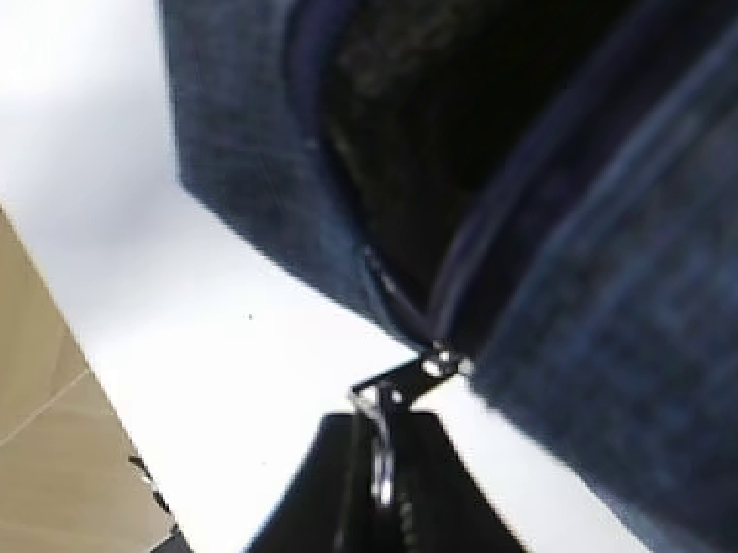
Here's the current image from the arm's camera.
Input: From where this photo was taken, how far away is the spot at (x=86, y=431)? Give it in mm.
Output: approximately 1251 mm
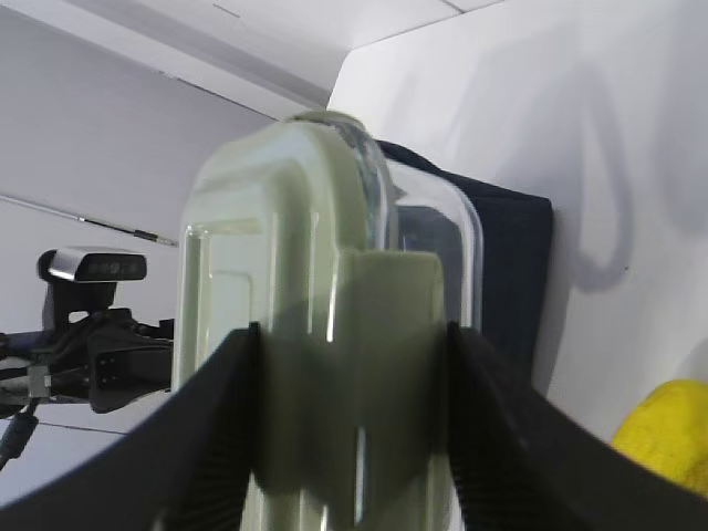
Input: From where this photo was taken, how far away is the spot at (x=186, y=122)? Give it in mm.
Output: approximately 1121 mm
